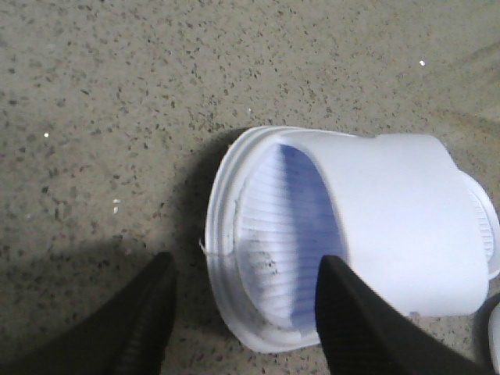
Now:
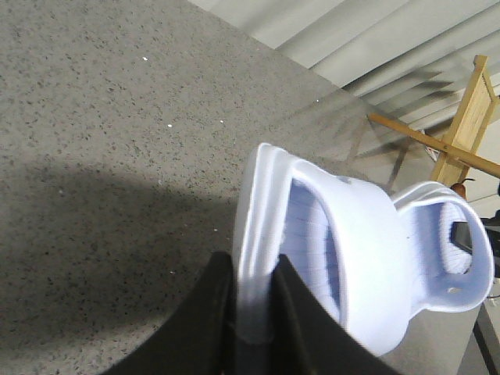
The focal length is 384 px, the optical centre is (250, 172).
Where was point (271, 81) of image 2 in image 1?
[460, 11]
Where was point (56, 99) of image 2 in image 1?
[222, 23]
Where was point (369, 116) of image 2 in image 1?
out of view
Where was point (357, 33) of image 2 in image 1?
out of view
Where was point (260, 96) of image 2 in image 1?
[449, 30]
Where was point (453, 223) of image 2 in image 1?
out of view
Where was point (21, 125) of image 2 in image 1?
[183, 55]
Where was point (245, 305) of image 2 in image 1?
moved
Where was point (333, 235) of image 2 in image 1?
moved
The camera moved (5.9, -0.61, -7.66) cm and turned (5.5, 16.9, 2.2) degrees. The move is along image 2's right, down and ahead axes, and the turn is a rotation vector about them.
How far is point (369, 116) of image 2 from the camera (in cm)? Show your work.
Same point in image 1: out of view, so can't triangulate
Depth by eye ≈ 99.0 cm
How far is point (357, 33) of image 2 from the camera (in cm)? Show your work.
Same point in image 1: out of view, so can't triangulate
Depth by eye ≈ 65.6 cm
